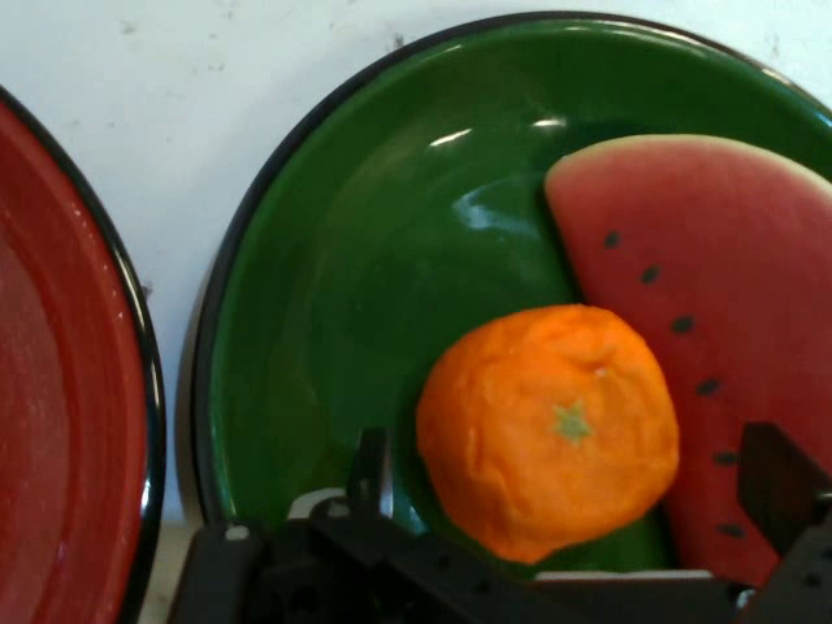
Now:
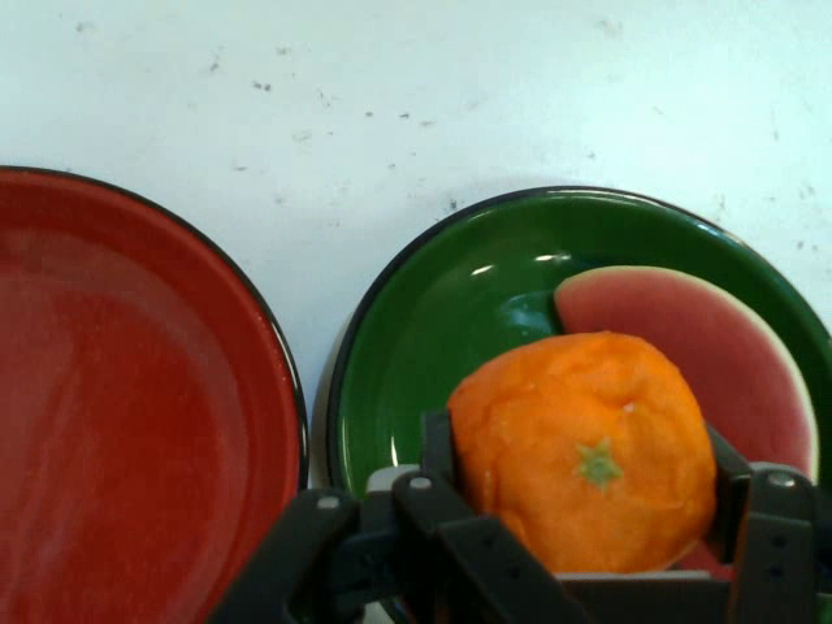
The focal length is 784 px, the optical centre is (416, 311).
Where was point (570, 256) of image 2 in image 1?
[569, 118]
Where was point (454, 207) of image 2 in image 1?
[398, 43]
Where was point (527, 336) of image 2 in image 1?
[504, 243]
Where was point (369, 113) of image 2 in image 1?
out of view
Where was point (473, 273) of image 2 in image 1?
[424, 147]
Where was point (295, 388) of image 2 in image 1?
[141, 326]
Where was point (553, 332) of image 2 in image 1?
[541, 237]
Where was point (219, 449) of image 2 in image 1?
[30, 417]
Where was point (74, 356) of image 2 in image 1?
out of view
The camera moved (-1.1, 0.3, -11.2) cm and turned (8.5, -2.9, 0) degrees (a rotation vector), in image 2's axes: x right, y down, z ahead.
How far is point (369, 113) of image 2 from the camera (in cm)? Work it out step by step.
In image 1: out of view, so can't triangulate
Depth by eye ≈ 39.4 cm
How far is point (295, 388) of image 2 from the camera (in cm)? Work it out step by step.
In image 1: (141, 326)
Lens distortion: small
Corrected for the turn = (141, 326) rotated by (-8.5, 2.9, 0) degrees = (181, 442)
Disparity in x = 181 − 295 = -114 px
Pixels from centre = 181 − 416 = -235 px
Depth = (focal length × move right − pixels from centre × move ahead) ÷ disparity = (784 × (-1.1) − (-235) × (-11.2)) ÷ (-114) = (-862.4 − 2632) ÷ (-114) = -3494.4 ÷ (-114) = 30.7 cm
